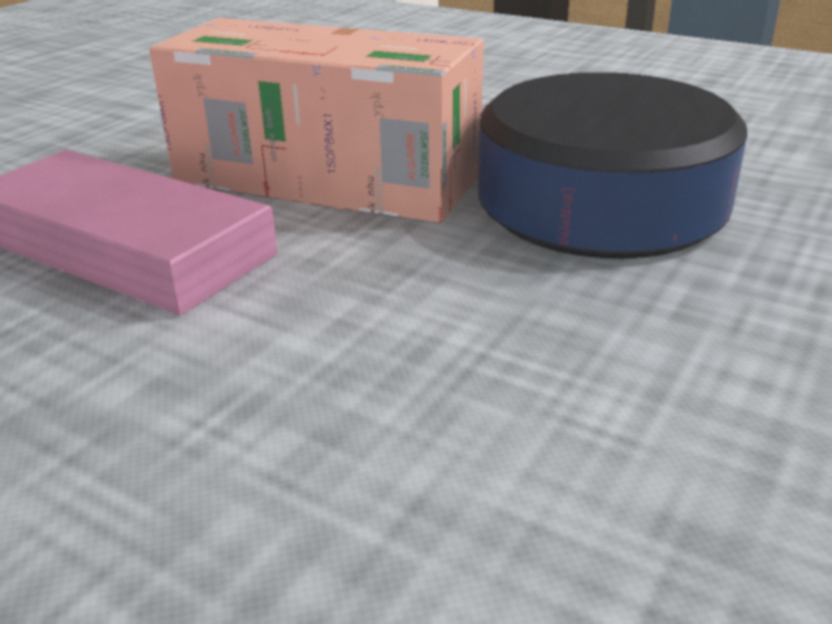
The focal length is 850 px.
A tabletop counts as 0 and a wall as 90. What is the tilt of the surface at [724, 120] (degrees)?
about 0°
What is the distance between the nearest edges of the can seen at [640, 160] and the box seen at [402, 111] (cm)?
about 0.4 cm
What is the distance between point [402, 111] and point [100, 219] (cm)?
about 9.7 cm
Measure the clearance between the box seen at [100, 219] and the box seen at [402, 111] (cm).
about 2.4 cm
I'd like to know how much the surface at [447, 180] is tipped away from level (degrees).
about 90°
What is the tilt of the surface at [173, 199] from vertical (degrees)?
about 90°
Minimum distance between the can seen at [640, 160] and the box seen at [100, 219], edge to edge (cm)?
about 7.0 cm
